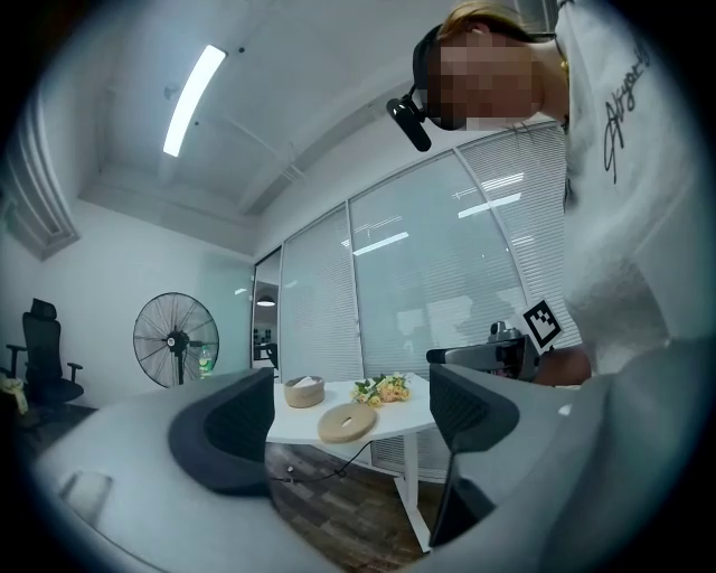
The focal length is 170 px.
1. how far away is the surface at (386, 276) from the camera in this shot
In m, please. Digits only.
1.20
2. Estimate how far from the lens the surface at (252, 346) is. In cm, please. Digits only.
226
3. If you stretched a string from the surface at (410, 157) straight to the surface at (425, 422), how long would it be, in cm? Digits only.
181
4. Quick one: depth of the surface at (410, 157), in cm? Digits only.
128
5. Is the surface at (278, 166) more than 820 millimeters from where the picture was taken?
yes
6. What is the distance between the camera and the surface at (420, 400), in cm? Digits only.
54
